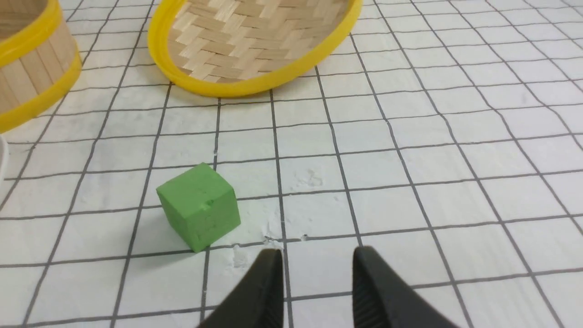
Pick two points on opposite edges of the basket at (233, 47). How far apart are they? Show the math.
Physical span ≈ 17.8 cm
Opposite edges: (149, 48), (334, 48)
Apparent span = 334 - 149 = 185 px
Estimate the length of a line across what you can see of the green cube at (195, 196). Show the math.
Physical span ≈ 4.6 cm
Opposite edges: (181, 174), (221, 236)
Apparent span = √((221 - 181)² + (236 - 174)²) = 74 px
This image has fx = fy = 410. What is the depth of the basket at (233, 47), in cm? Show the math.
Distance from the camera = focal length × physical span / apparent span = 410 × 17.8 / 185 = 39.4 cm
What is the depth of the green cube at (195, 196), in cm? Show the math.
Distance from the camera = focal length × physical span / apparent span = 410 × 4.6 / 74 = 25.5 cm
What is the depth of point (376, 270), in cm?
9.9
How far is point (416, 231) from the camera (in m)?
0.269
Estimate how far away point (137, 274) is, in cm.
24.7
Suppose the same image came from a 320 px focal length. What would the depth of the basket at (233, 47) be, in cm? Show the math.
Distance from the camera = focal length × physical span / apparent span = 320 × 17.8 / 185 = 30.8 cm
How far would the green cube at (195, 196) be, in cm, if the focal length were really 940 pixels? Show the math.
Distance from the camera = focal length × physical span / apparent span = 940 × 4.6 / 74 = 58.4 cm
